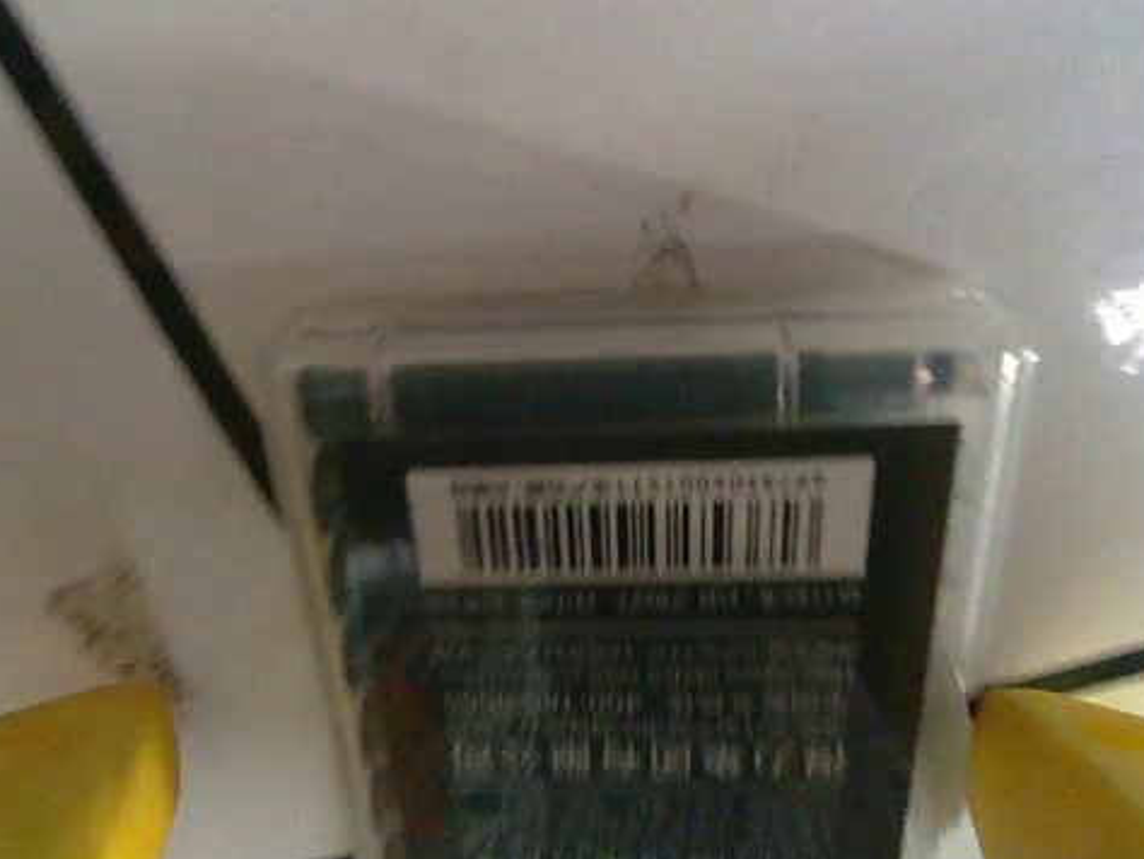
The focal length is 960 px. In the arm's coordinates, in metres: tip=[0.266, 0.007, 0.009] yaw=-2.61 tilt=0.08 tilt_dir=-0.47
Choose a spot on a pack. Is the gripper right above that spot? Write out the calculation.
Pack: pixel (633, 626)
Spot straight below the gripper: (569, 736)
Offset right in the image ≈ 0.006 m
Offset up in the image ≈ 0.020 m
Image right, in the arm's axes = (cos(yaw), sin(yaw)) = (cos(-2.61), sin(-2.61)) = (-0.862, -0.507)
Image up, in the arm's axes = (-sin(yaw), cos(yaw)) = (0.507, -0.862)
Move = offset right * image right + offset up * image up = 0.006 * (-0.862, -0.507) + 0.020 * (0.507, -0.862) = (0.005, -0.020) m
Target = tip + move = (0.266, 0.007) + (0.005, -0.020) = (0.271, -0.013) m
Length of the move = sqrt(0.005^2 + (-0.020)^2) = 0.021 m
Lined up (within 0.02 m)? 0.021 >= 0.02, so no
